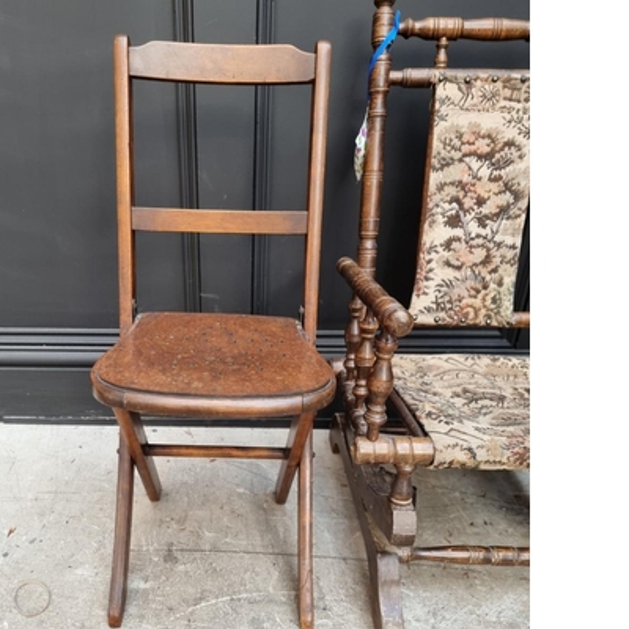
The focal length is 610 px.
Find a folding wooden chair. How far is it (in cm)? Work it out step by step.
Pixel: (214, 338)
Opposite edges: (115, 626), (224, 46)
Size in the image = sqrt((224 - 115)^2 + (626 - 46)^2) = 590 px
Actual size: about 87.0 cm
Distance = focal length * actual size / size in the image = 610 * 87.0 / 590 = 89.9 cm
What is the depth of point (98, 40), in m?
1.120
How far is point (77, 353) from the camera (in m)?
1.348
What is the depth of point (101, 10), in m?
1.101
